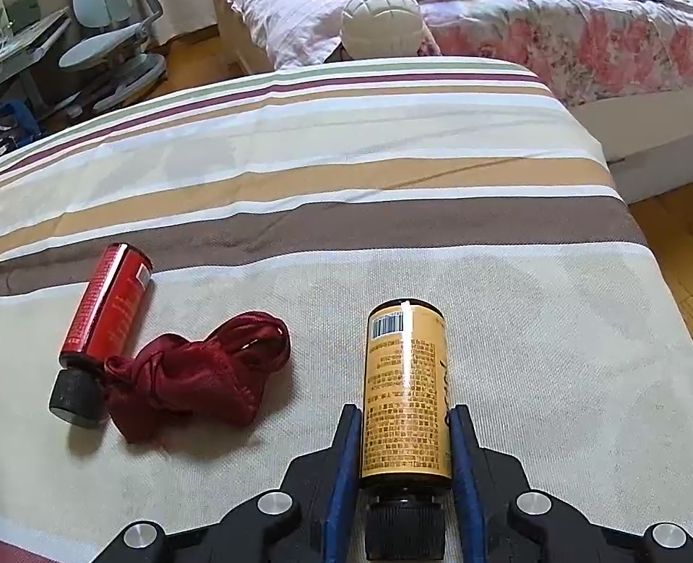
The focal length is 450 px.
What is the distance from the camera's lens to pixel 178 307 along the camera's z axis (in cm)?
16.6

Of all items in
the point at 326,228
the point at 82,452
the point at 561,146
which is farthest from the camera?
the point at 561,146

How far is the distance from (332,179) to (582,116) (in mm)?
672

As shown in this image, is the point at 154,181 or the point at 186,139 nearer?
the point at 154,181

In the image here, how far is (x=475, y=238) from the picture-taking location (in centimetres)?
16.8

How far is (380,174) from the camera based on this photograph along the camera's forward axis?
20.1 centimetres

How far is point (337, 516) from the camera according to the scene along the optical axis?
75 mm

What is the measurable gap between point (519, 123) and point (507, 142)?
25 mm

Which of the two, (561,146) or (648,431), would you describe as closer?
(648,431)

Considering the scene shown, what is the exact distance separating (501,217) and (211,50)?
2.523m

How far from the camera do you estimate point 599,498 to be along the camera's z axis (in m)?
0.100

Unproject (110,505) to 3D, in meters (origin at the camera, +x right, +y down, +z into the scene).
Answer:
(-0.079, 0.070, 0.117)

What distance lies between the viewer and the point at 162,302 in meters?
0.169

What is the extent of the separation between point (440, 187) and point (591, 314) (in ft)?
0.282

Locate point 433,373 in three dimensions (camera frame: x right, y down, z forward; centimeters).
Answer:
(2.2, 2.3, 11.1)

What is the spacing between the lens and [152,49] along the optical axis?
2.247 metres

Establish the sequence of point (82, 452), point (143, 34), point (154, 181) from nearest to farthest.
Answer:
point (82, 452)
point (154, 181)
point (143, 34)

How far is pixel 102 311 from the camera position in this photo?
0.481ft

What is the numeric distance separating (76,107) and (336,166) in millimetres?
2358

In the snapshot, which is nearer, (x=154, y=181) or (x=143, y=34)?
(x=154, y=181)

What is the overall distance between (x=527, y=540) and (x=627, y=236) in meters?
0.147

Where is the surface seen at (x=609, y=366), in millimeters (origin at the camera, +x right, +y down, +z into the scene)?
(86, 27, 126)

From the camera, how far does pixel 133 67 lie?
197.5 centimetres
